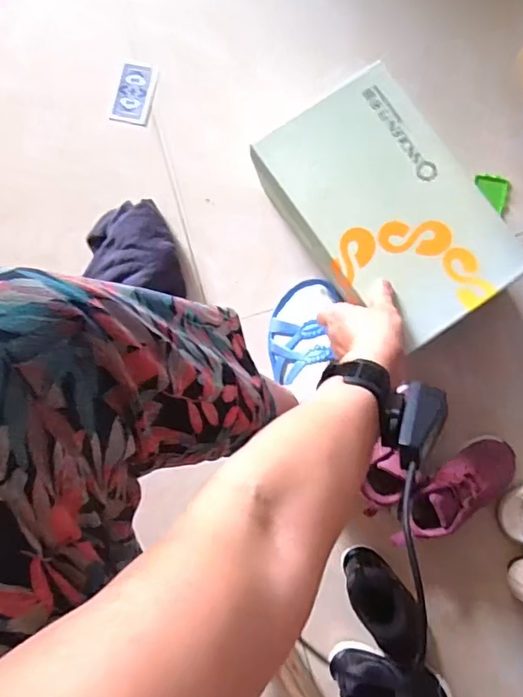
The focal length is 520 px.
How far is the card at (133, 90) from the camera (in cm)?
74.5
